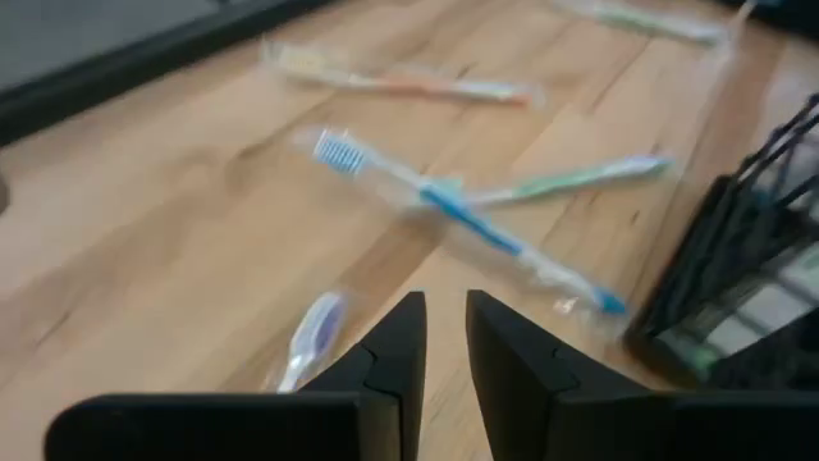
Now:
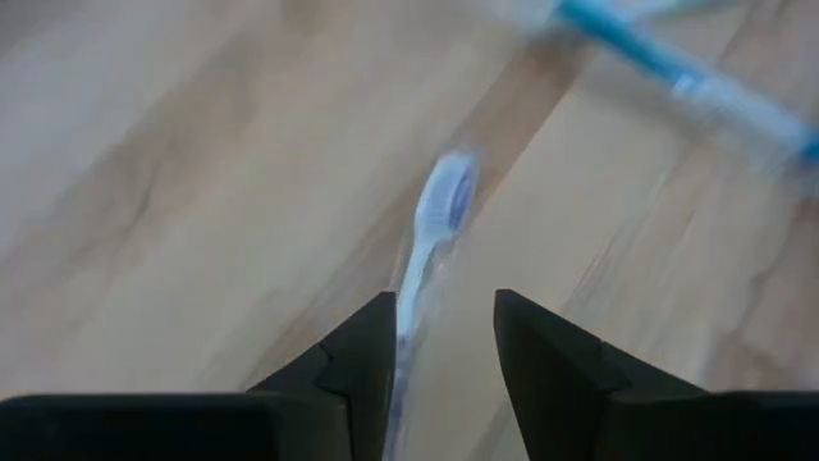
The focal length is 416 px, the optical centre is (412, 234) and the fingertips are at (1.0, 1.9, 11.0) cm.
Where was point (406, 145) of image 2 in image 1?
[293, 288]
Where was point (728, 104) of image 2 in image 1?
[548, 272]
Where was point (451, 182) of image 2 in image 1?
[321, 317]
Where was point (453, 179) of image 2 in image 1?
[322, 313]
